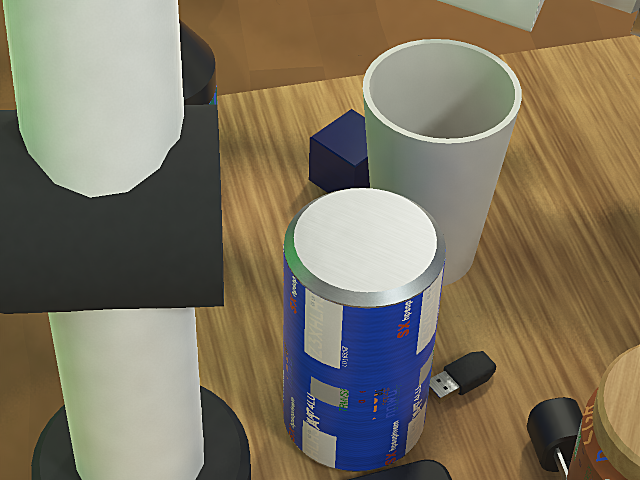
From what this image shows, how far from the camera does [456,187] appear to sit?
2.163ft

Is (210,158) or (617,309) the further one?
(617,309)

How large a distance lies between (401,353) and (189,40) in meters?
0.195

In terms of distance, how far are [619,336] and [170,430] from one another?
25.3 centimetres

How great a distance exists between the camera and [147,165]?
46.3cm

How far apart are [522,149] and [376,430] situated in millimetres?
237

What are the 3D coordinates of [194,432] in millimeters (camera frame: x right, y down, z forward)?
(-51, 78, 577)

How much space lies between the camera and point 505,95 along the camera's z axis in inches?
26.50

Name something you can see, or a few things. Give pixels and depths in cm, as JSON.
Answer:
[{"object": "USB stick", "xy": [462, 376], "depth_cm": 67.2}, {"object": "can", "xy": [359, 326], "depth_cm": 56.5}]

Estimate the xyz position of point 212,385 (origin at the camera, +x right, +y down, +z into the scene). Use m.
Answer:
(-0.051, 0.069, 0.676)

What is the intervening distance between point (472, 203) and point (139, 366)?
216 mm

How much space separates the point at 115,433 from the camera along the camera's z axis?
550 mm

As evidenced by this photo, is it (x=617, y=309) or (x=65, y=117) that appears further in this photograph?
(x=617, y=309)

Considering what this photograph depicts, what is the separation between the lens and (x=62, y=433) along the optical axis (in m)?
0.613

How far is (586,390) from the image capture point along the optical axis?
0.679 meters

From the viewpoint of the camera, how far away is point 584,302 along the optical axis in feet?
2.352

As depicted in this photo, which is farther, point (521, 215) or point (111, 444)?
point (521, 215)

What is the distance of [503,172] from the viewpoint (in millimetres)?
780
